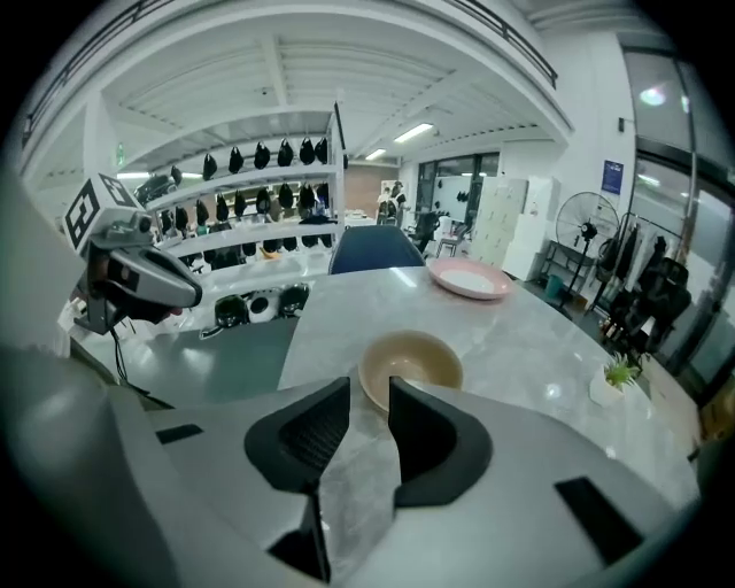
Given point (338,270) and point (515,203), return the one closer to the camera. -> point (338,270)
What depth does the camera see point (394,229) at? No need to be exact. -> 3 ft
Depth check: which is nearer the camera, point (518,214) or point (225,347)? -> point (225,347)
